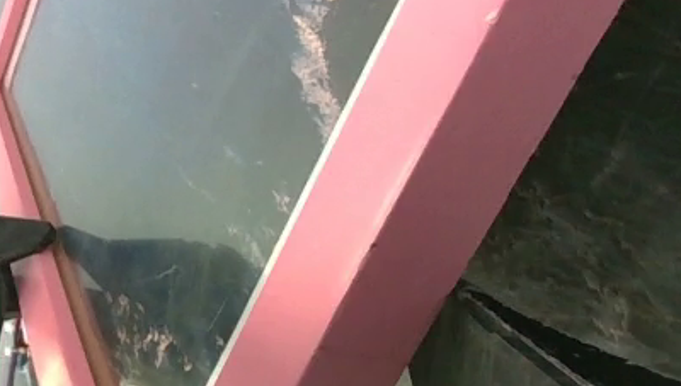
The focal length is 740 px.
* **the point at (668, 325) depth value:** 6.0 inches
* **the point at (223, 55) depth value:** 7.2 inches
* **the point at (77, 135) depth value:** 10.3 inches
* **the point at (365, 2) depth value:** 5.6 inches
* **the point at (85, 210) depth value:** 9.3 inches
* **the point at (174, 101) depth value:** 7.9 inches
